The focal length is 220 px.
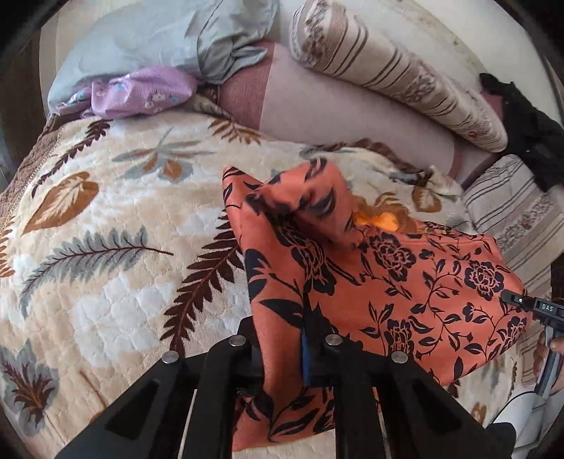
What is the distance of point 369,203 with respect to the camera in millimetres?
373

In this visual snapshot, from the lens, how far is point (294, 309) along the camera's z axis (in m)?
0.094

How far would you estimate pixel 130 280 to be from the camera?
0.188 meters

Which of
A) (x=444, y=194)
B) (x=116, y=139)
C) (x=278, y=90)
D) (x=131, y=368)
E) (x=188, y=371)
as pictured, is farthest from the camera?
(x=444, y=194)

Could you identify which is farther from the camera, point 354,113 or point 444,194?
point 444,194

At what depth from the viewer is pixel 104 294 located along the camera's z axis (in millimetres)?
168

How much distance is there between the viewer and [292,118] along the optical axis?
16.93 inches

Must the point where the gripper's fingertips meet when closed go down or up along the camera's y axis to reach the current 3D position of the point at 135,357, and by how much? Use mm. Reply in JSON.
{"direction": "down", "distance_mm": 73}

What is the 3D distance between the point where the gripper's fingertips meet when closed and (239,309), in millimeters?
98

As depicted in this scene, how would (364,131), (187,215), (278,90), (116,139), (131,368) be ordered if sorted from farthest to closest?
(364,131) → (278,90) → (116,139) → (187,215) → (131,368)

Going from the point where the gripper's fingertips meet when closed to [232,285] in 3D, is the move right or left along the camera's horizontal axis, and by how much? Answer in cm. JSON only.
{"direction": "left", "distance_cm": 5.1}

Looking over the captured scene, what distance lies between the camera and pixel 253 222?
11.8cm

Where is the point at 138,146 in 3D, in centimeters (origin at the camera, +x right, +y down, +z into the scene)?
(-25.6, -17.2, 29.7)

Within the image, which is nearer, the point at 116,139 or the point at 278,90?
the point at 116,139

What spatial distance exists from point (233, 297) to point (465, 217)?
71.0 cm

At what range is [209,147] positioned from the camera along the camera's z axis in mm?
343

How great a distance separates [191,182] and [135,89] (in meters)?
0.247

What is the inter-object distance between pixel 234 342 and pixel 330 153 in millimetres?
452

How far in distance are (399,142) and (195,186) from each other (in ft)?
1.684

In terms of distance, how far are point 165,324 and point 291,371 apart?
157 mm

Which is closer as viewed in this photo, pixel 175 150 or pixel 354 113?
pixel 175 150

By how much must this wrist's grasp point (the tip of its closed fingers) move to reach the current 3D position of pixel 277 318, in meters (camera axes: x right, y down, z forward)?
(-0.001, -0.003, -0.043)

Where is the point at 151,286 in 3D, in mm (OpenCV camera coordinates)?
(-135, 45, 193)

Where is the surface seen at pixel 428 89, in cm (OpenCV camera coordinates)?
(32.9, -34.2, 30.6)

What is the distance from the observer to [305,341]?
83mm

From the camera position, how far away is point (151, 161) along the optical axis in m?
0.288

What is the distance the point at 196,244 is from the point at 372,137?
0.475m
